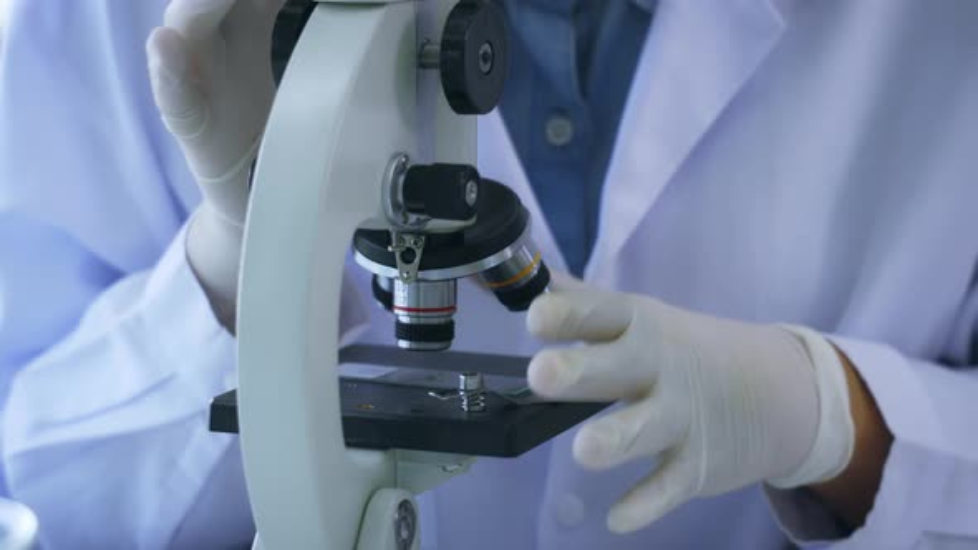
Query: Report the longest visible dimension of the microscope stage @ (436, 403).
Result: 16.4 cm
Query: For my lab report, what is the width of the white latex glove @ (693, 396)?
Result: 10.0 cm
Query: What's the camera's distance to the microscope stage @ (436, 403)?
Result: 66.1 cm
